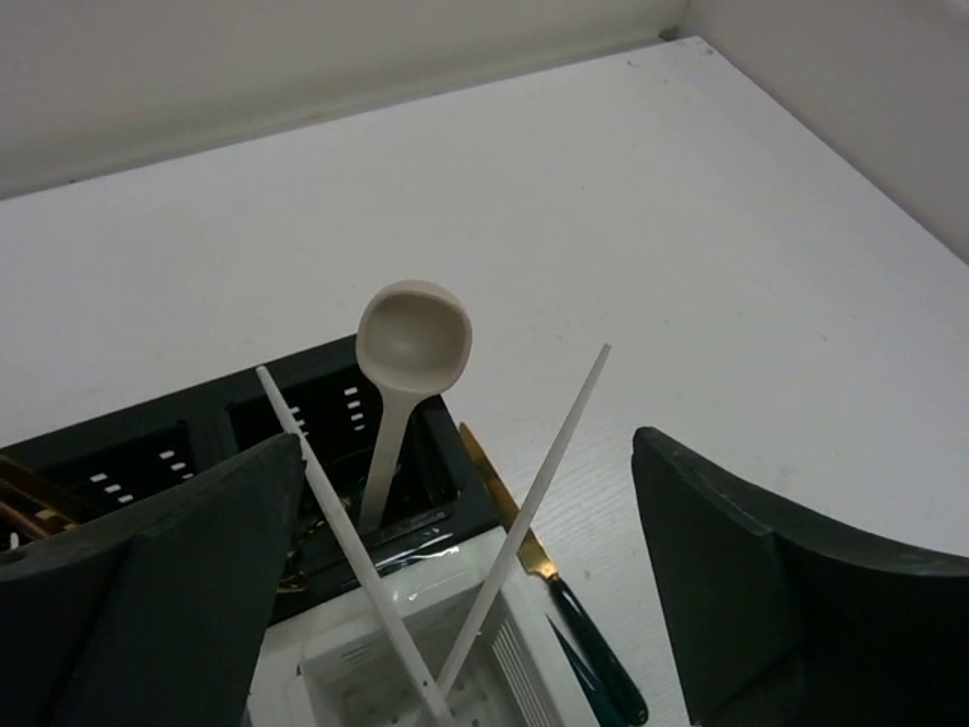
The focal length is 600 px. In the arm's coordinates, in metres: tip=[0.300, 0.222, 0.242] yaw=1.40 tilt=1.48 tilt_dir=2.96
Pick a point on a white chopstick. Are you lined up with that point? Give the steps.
White chopstick: pixel (506, 556)
Where the gripper would land if lowered straight down: (464, 556)
Error right in the image ≈ 0.015 m
Error up in the image ≈ 0.000 m
Image right, in the arm's axes = (cos(yaw), sin(yaw)) = (cos(1.40), sin(1.40)) = (0.170, 0.985)
Image up, in the arm's axes = (-sin(yaw), cos(yaw)) = (-0.985, 0.170)
Move = error right * image right + error up * image up = 0.015 * (0.170, 0.985) + 0.000 * (-0.985, 0.170) = (0.003, 0.015) m
Target = tip + move = (0.300, 0.222) + (0.003, 0.015) = (0.303, 0.237) m
Length of the move = sqrt(0.003^2 + 0.015^2) = 0.015 m
Lined up (within 0.02 m)? 0.015 < 0.02, so yes
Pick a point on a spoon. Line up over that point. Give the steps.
Spoon: pixel (415, 326)
Where the gripper would land if lowered straight down: (464, 556)
Error right in the image ≈ -0.020 m
Error up in the image ≈ 0.078 m
Image right, in the arm's axes = (cos(yaw), sin(yaw)) = (cos(1.40), sin(1.40)) = (0.170, 0.985)
Image up, in the arm's axes = (-sin(yaw), cos(yaw)) = (-0.985, 0.170)
Move = error right * image right + error up * image up = -0.020 * (0.170, 0.985) + 0.078 * (-0.985, 0.170) = (-0.080, -0.006) m
Target = tip + move = (0.300, 0.222) + (-0.080, -0.006) = (0.220, 0.216) m
Length of the move = sqrt((-0.080)^2 + (-0.006)^2) = 0.080 m
Lined up before the move (within 0.02 m)? 0.080 >= 0.02, so no
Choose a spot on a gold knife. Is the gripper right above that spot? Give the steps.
Gold knife: pixel (627, 700)
Where the gripper would land if lowered straight down: (464, 556)
Error right in the image ≈ 0.086 m
Error up in the image ≈ -0.037 m
Image right, in the arm's axes = (cos(yaw), sin(yaw)) = (cos(1.40), sin(1.40)) = (0.170, 0.985)
Image up, in the arm's axes = (-sin(yaw), cos(yaw)) = (-0.985, 0.170)
Move = error right * image right + error up * image up = 0.086 * (0.170, 0.985) + (-0.037) * (-0.985, 0.170) = (0.051, 0.078) m
Target = tip + move = (0.300, 0.222) + (0.051, 0.078) = (0.351, 0.300) m
Length of the move = sqrt(0.051^2 + 0.078^2) = 0.093 m
Lined up (within 0.02 m)? 0.093 >= 0.02, so no
